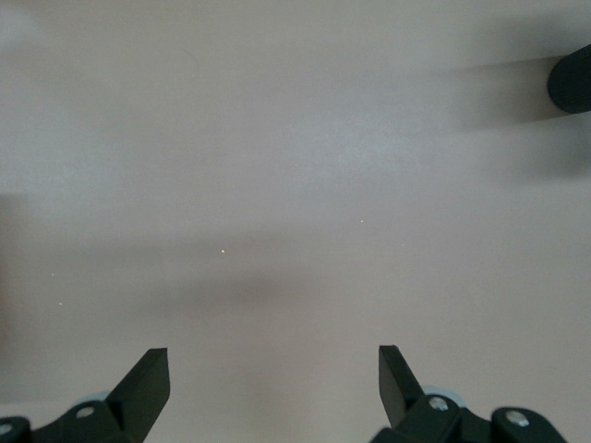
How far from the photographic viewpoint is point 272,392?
654 mm

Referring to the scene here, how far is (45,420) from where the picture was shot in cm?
67.1

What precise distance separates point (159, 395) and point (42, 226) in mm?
631

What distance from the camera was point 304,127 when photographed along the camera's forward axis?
1.966ft

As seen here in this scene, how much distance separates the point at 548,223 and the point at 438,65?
0.329m

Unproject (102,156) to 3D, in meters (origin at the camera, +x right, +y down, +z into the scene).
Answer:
(-0.336, -0.115, 0.612)

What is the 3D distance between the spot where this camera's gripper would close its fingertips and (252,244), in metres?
0.465

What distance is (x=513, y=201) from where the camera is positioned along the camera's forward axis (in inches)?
23.79

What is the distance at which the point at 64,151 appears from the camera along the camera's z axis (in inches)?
24.12

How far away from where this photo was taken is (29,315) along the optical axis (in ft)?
2.126

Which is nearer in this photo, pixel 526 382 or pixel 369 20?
pixel 369 20

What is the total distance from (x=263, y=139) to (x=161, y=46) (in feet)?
0.751

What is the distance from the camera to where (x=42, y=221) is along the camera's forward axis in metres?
0.628

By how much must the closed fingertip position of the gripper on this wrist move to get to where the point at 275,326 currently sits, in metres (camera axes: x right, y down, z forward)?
(-0.029, 0.125, 0.476)

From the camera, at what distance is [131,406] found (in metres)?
0.117

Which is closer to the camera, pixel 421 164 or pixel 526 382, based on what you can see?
pixel 421 164

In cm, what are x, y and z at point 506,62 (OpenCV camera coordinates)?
(34.2, -26.3, 58.0)

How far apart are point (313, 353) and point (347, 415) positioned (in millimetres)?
137

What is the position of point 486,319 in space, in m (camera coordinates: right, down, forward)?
(0.334, 0.172, 0.629)

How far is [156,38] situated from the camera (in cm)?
58.8

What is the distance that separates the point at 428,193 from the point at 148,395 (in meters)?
0.563

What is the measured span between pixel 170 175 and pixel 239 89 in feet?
0.618

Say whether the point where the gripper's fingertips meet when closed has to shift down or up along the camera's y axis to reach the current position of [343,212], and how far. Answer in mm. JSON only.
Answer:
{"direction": "up", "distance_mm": 77}

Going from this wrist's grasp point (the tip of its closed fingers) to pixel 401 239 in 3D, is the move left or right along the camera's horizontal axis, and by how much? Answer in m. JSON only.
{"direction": "right", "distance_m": 0.189}
